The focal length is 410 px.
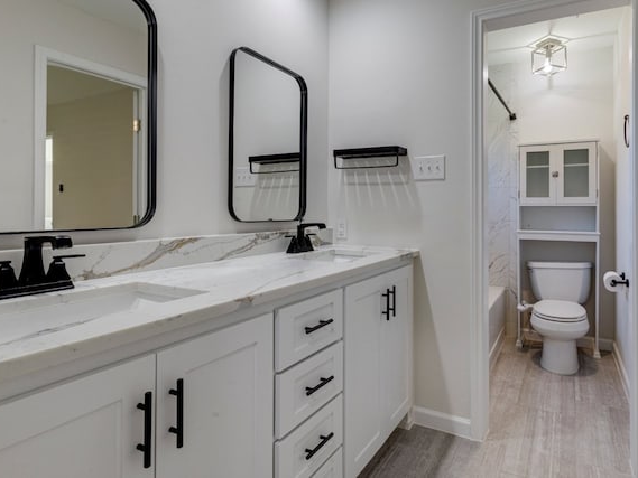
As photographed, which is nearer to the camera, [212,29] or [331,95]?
[212,29]

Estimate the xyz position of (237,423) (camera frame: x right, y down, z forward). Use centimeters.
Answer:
(-19, 44, 97)

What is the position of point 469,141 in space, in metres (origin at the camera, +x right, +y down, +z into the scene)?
(0.71, -0.46, 1.91)

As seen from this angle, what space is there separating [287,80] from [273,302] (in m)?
1.37

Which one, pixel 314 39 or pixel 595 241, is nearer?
pixel 314 39

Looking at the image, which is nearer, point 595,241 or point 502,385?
point 502,385

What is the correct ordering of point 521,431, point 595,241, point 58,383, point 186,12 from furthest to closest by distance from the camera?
point 595,241, point 521,431, point 186,12, point 58,383

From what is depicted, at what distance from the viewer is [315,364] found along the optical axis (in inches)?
49.4

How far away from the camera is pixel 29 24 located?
109 cm

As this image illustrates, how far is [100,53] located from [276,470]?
1.32m

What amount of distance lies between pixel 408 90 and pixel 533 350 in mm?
2377

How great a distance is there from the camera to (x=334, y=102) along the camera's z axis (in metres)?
2.34

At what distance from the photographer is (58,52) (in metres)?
1.15

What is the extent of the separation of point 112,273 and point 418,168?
1.47 metres

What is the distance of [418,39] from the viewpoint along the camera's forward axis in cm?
206

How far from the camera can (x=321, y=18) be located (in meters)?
2.29

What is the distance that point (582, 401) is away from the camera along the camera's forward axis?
234 centimetres

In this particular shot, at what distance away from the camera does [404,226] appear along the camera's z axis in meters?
2.12

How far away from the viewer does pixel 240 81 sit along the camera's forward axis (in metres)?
1.75

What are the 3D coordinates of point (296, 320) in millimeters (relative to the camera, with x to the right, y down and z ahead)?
(-64, 235, 1171)

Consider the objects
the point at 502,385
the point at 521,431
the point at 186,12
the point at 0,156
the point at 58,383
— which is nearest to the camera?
the point at 58,383

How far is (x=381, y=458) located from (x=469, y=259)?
991mm

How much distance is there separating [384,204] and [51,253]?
1523mm
